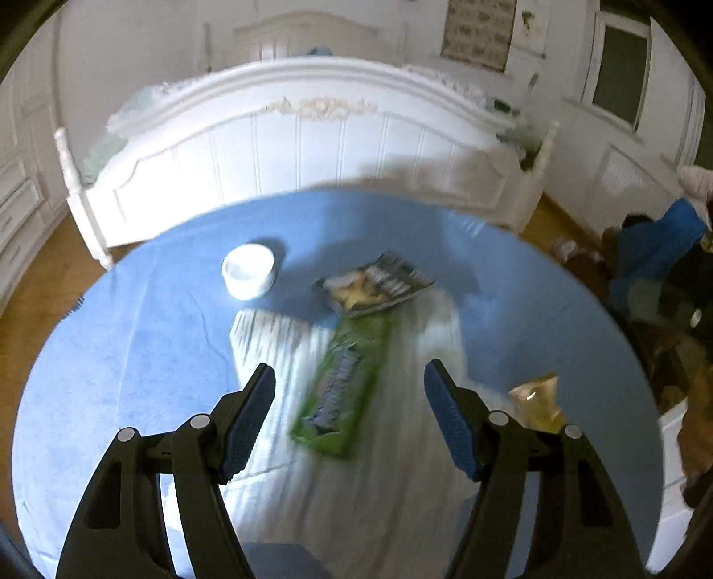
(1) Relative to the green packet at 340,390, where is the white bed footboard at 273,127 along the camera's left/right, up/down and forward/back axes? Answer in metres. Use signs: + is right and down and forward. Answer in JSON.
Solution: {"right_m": -0.220, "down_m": -0.540, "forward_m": 0.545}
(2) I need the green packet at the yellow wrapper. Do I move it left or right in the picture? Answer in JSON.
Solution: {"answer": "right"}
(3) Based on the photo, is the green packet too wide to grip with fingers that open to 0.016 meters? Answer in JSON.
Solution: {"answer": true}
